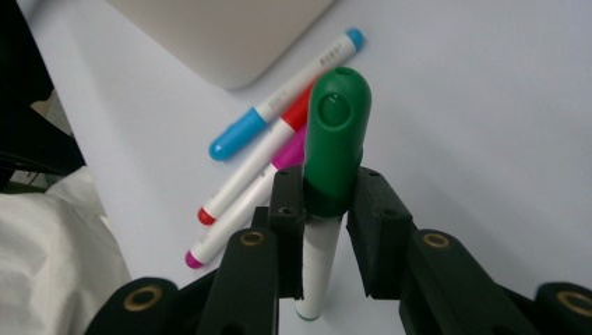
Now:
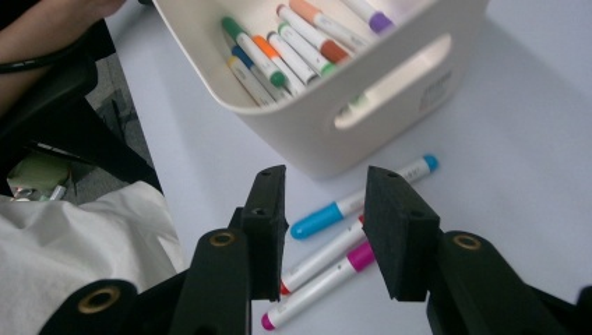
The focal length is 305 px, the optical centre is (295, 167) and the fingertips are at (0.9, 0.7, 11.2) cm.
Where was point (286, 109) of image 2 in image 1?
out of view
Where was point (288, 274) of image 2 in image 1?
[209, 199]
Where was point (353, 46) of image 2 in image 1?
out of view
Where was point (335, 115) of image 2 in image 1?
out of view
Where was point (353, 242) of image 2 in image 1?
[278, 143]
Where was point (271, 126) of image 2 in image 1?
out of view
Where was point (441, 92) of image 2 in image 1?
out of view
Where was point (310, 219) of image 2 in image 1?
[229, 132]
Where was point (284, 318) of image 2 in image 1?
[210, 250]
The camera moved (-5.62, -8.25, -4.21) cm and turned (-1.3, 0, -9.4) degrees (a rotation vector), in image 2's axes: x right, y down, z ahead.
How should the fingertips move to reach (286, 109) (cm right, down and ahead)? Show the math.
Same point in image 1: out of view, so can't triangulate
Depth by eye ≈ 14.8 cm
Right of the camera = (x − centre x) × depth / focal length = (286 − 295) × 14.8 / 305 = -0.4 cm
Down from the camera = (y − centre y) × depth / focal length = (109 − 167) × 14.8 / 305 = -2.8 cm
From the fingertips = (right, down, depth) − fingertips = (-0.4, -2.8, 14.8) − (0.9, 0.7, 11.2) = (-1.3, -3.5, 3.6) cm
Would the fingertips close on that exact spot? no
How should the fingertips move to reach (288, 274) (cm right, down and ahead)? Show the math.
Same point in image 1: (209, 199)
Lens distortion: small
Corrected for the turn = (209, 199) rotated by (1.3, 0, 9.4) degrees = (206, 178)
Shift in y = 178 − 274 = -96 px
Pixels from centre = 178 − 167 = 11 px
Depth = (focal length × move down − pixels from centre × move ahead) / shift = (305 × (-8.25) − 11 × (-4.21)) / (-96) = (-2516.25 − (-46.31)) / (-96) = -2469.94 / (-96) = 25.7 cm
Right of the camera = (x − centre x) × depth / focal length = (288 − 295) × 25.7 / 305 = -0.6 cm
Down from the camera = (y − centre y) × depth / focal length = (274 − 167) × 25.7 / 305 = 9.0 cm
From the fingertips = (right, down, depth) − fingertips = (-0.6, 9.0, 25.7) − (0.9, 0.7, 11.2) = (-1.5, 8.3, 14.5) cm
Would the fingertips close on that exact spot? no
